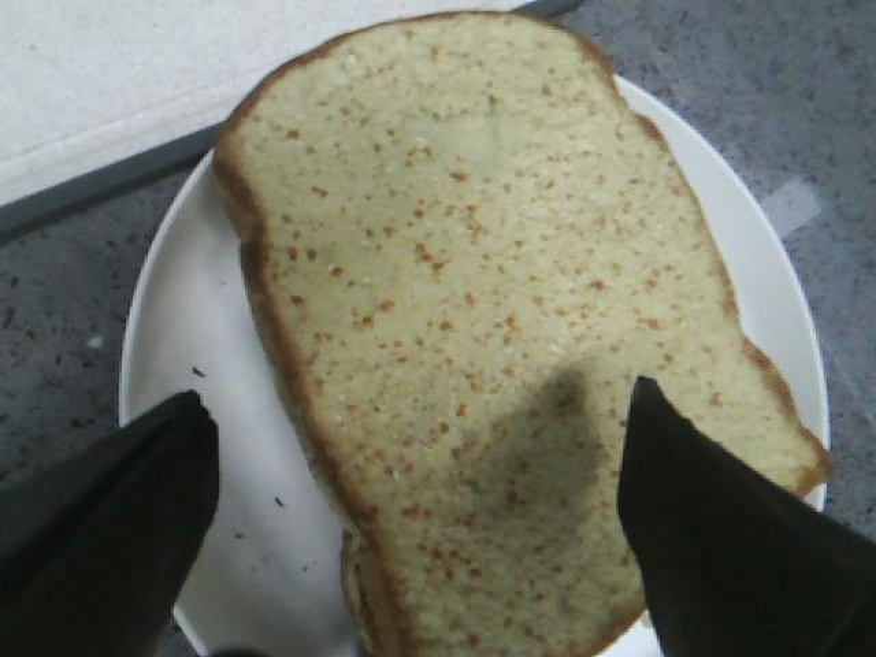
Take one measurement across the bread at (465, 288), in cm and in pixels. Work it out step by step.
Actual size ≈ 13.1 cm
Edges: (339, 38), (633, 618)
Size in pixels = √((633 − 339)² + (618 − 38)²) = 650 px
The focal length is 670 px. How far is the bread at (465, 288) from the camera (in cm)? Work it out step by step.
Depth = focal length × actual size / size in pixels = 670 × 13.1 / 650 = 13.5 cm
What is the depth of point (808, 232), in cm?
22.9
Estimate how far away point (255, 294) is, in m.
0.13
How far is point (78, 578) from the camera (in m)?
0.07
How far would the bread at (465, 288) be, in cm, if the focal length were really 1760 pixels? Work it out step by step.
Depth = focal length × actual size / size in pixels = 1760 × 13.1 / 650 = 35.5 cm
